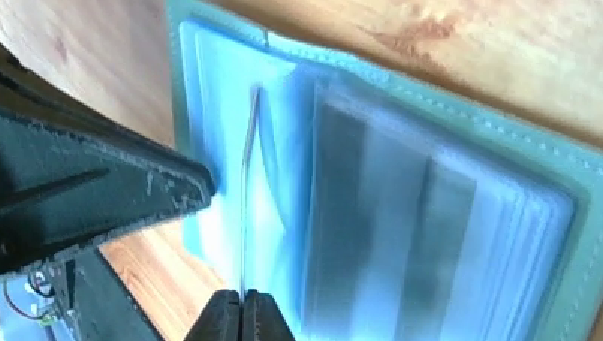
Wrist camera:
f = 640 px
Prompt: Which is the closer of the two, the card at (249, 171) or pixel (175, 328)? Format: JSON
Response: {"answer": "card at (249, 171)"}

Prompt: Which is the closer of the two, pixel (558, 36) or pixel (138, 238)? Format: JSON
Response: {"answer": "pixel (558, 36)"}

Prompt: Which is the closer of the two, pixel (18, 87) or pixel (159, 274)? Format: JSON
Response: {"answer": "pixel (18, 87)"}

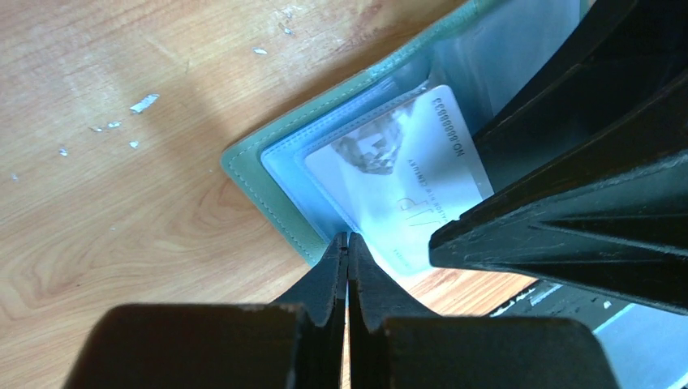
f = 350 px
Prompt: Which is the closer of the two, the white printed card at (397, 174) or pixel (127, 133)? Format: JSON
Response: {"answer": "pixel (127, 133)"}

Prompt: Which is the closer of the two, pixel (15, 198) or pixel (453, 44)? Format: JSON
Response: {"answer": "pixel (15, 198)"}

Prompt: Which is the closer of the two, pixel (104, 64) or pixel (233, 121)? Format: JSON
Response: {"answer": "pixel (104, 64)"}

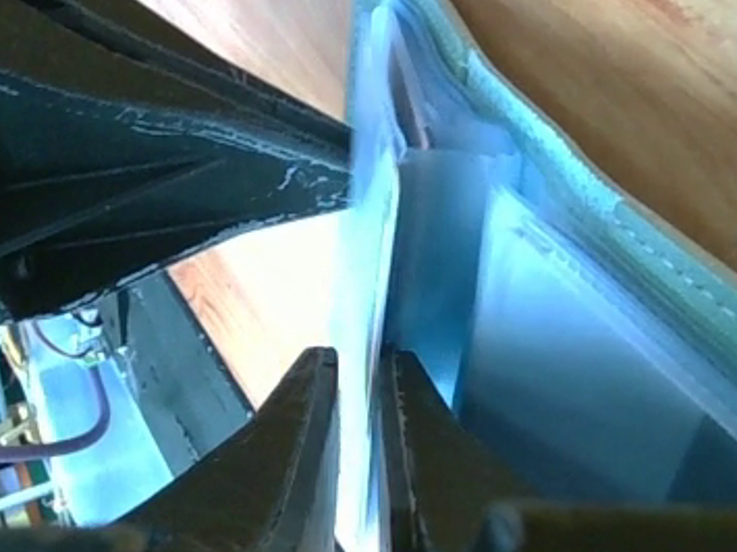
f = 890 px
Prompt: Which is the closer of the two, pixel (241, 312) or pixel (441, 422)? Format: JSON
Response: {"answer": "pixel (441, 422)"}

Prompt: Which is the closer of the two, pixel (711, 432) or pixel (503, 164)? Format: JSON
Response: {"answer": "pixel (711, 432)"}

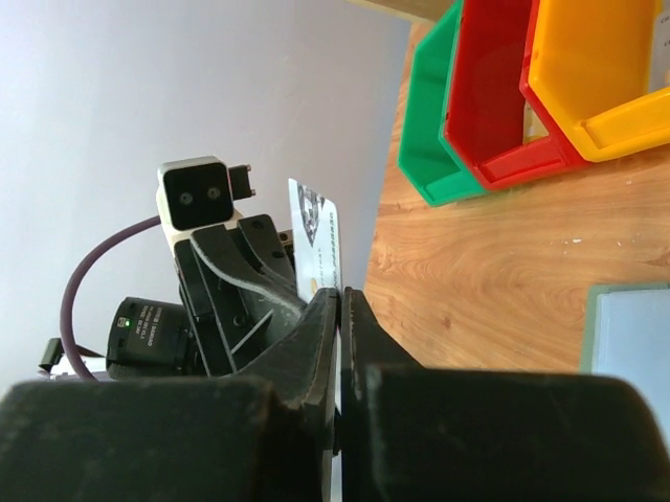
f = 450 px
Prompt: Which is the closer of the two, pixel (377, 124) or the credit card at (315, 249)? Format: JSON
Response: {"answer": "credit card at (315, 249)"}

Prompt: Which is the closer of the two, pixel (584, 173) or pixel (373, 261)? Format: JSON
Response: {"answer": "pixel (584, 173)"}

